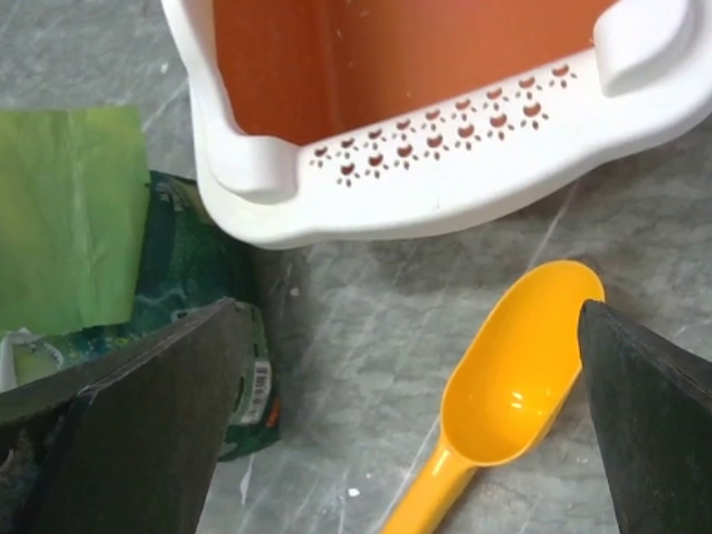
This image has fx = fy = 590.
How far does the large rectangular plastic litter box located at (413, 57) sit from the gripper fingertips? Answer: about 30.4 centimeters
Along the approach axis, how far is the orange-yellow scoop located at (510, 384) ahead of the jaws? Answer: about 6.8 centimeters
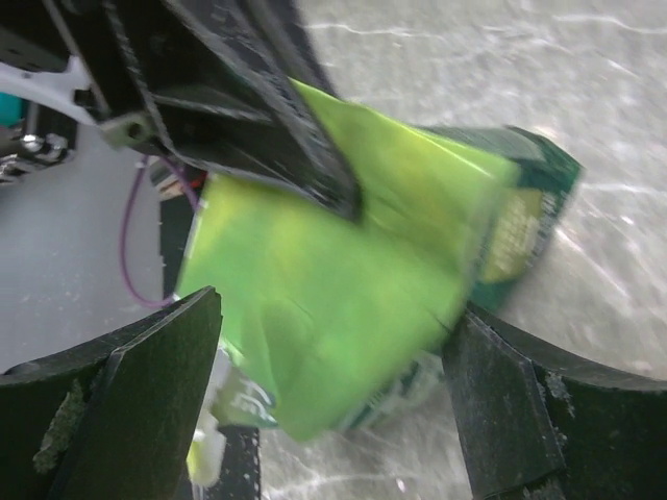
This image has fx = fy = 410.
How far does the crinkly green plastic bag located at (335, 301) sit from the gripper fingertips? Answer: about 1.5 centimeters
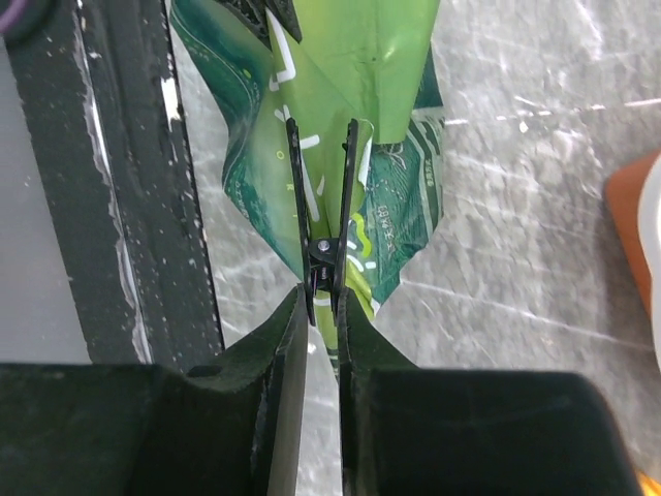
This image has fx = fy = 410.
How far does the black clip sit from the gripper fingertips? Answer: about 1.5 centimeters
